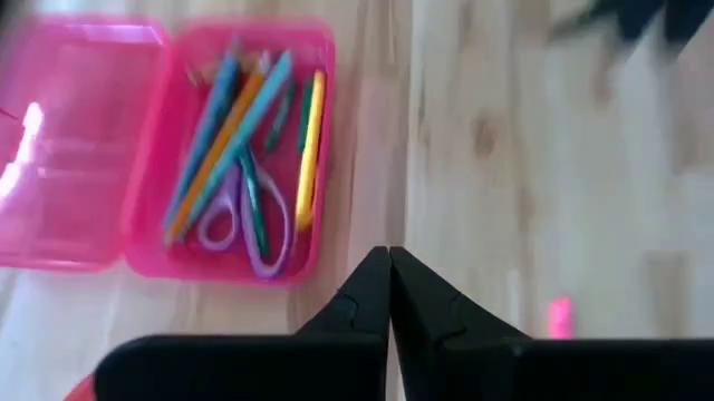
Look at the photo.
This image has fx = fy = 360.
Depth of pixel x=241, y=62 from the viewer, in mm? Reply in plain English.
From the viewpoint of this photo, pixel x=241, y=62 is 342 mm away.
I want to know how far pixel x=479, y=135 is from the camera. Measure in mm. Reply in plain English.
Pixel x=479, y=135 lies at roughly 314 mm from the camera.
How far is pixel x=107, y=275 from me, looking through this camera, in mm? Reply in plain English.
Measured from the camera, pixel x=107, y=275 is 295 mm away.
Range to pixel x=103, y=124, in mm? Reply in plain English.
Relative to the camera, pixel x=103, y=124 sits at a depth of 331 mm.
